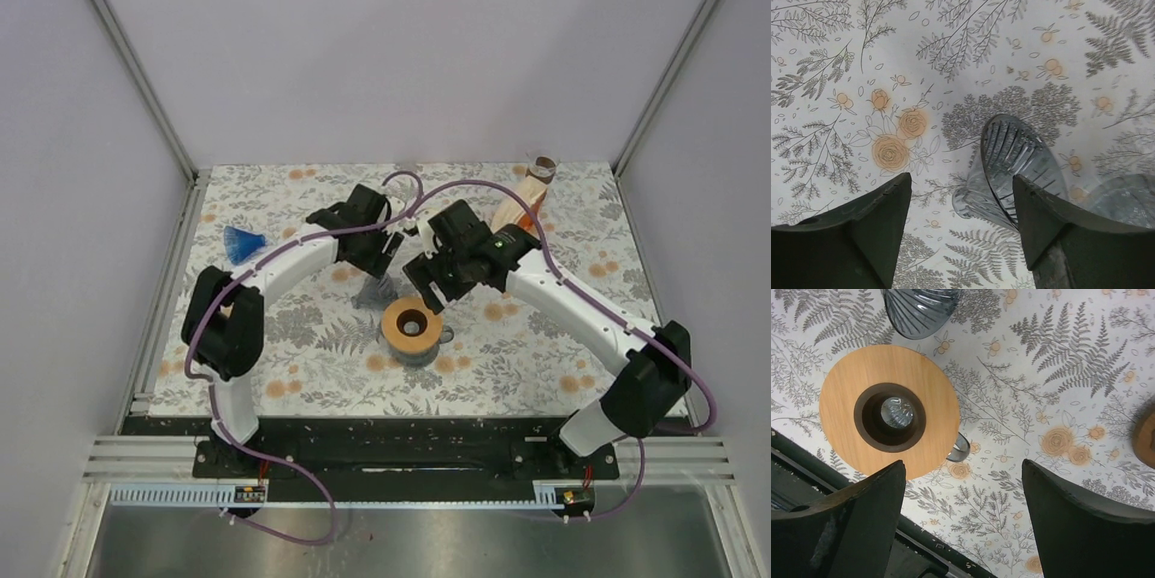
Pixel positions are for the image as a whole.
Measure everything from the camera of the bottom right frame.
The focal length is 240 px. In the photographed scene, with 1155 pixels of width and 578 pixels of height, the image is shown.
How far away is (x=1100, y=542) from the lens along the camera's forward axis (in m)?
0.063

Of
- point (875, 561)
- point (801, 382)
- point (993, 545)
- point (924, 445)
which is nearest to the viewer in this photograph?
point (875, 561)

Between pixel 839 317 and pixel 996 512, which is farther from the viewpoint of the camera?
pixel 996 512

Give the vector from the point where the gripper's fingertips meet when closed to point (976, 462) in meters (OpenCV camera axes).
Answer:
(0.018, 0.018, 0.185)

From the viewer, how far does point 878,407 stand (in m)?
0.216

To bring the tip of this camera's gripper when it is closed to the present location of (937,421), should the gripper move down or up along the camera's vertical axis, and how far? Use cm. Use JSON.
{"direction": "up", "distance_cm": 3.2}

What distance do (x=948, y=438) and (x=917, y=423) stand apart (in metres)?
0.030

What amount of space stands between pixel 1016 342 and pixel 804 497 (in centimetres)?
36.8

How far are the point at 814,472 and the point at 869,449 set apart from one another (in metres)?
0.189

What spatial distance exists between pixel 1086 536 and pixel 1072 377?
0.888ft

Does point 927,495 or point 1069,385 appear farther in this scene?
point 927,495

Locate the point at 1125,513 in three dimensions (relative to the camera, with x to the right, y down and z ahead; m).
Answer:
(0.045, 0.022, 0.065)

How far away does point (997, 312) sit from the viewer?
0.273 m

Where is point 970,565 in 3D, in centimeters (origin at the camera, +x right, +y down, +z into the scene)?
(1.0, 22.4, 40.5)

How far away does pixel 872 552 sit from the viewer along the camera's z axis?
0.096m

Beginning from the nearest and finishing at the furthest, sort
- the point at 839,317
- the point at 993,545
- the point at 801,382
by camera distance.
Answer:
the point at 839,317, the point at 801,382, the point at 993,545

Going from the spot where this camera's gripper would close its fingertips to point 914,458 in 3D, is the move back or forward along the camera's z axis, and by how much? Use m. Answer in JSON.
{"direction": "forward", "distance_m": 0.064}

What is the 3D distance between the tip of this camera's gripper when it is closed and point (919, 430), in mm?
72

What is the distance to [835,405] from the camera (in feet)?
0.645

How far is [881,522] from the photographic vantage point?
106 millimetres

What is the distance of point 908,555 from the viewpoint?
0.383 m

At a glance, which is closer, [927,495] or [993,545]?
[927,495]

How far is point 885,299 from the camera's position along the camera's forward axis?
266mm

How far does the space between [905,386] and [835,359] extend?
154 mm

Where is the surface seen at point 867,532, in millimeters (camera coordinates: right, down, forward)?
(-39, 38, 92)

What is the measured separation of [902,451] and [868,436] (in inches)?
1.30

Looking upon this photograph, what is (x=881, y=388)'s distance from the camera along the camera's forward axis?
193 mm
